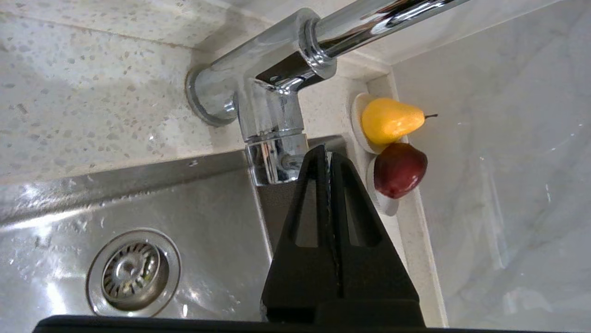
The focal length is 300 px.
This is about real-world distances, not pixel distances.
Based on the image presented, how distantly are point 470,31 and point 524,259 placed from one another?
357mm

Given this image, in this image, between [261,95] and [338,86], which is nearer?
[261,95]

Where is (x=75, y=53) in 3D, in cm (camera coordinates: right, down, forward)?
(-13.5, -7.1, 18.2)

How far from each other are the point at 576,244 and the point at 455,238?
15.4cm

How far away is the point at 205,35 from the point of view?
0.241 metres

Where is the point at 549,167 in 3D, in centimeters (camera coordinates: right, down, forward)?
(36.2, -0.5, 42.7)

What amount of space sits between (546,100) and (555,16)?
11.0cm

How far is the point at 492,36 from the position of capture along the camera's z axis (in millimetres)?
443

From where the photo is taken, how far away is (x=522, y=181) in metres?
0.447

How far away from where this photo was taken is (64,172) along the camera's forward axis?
0.536 ft

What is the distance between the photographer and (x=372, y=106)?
490 mm

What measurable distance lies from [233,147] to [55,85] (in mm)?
137

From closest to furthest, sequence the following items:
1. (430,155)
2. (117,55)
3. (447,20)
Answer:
(117,55), (447,20), (430,155)

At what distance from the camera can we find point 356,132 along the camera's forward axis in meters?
0.473

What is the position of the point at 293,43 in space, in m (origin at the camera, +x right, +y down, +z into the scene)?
(-0.002, -0.082, 0.193)

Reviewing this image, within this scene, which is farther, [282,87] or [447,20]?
[447,20]

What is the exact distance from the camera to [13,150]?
0.484ft

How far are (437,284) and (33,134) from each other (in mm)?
586

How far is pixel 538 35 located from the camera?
0.413m

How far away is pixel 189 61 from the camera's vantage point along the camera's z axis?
0.829 feet

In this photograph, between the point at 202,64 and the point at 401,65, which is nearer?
the point at 202,64

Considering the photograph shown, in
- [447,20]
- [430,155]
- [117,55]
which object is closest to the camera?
[117,55]

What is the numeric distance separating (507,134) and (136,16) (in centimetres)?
49.6
